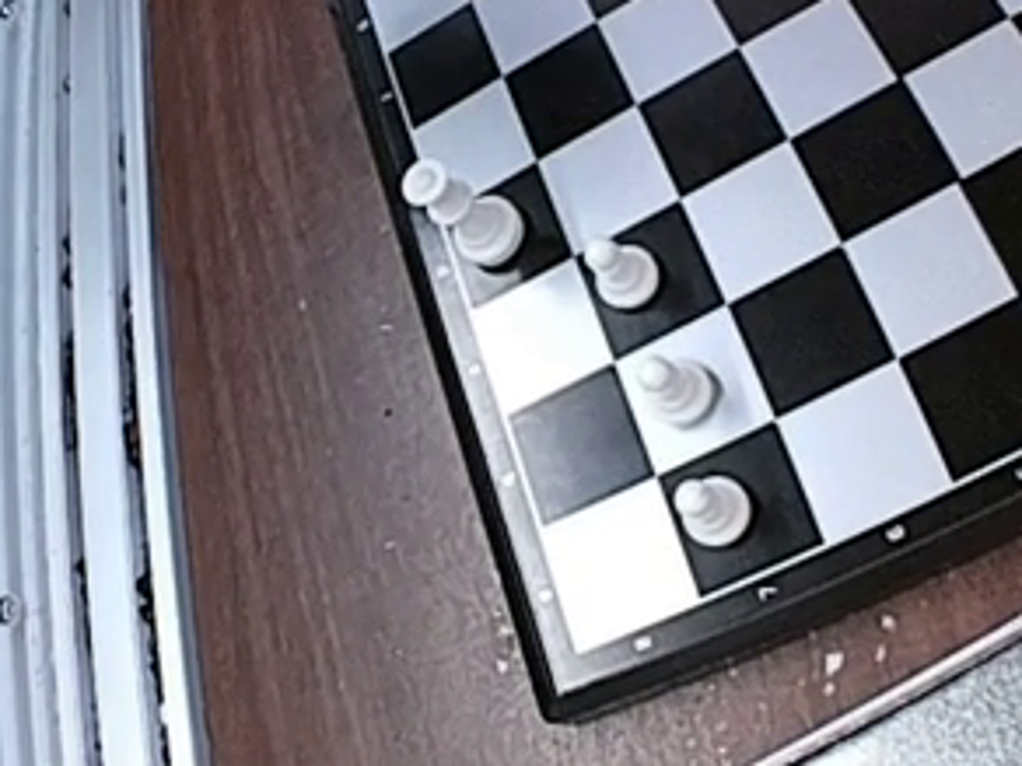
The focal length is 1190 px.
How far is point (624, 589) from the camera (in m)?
0.269
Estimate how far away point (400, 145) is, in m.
0.347
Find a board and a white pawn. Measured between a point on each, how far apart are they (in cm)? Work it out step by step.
Board: pixel (1020, 85), depth ≈ 25.1 cm
White pawn: pixel (484, 225), depth ≈ 31.3 cm
Offset in the image plane ≈ 12.8 cm
Depth offset = 31.3 − 25.1 = 6.2 cm
Distance = √(offset in the image plane² + depth offset²) = √(12.8² + 6.2²) = 14.2 cm
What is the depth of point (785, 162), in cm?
27.9
